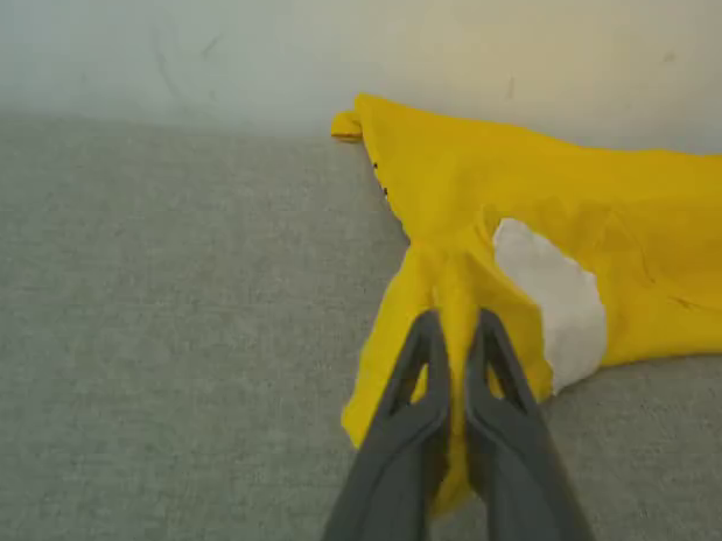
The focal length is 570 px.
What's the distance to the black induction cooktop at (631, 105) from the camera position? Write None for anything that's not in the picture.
None
Any garment in view? (yes/no)
Yes.
